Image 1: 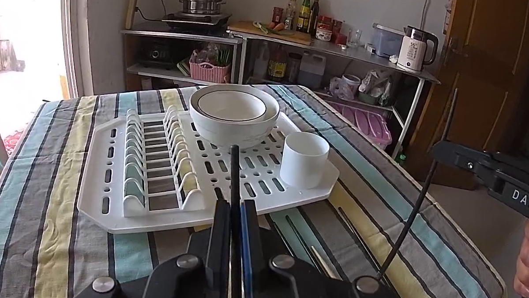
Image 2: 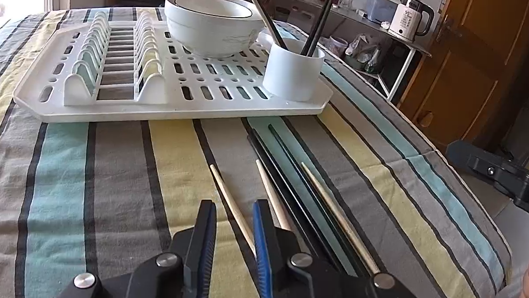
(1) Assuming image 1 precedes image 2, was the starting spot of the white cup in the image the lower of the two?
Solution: yes
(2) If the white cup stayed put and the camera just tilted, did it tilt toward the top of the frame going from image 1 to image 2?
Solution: no
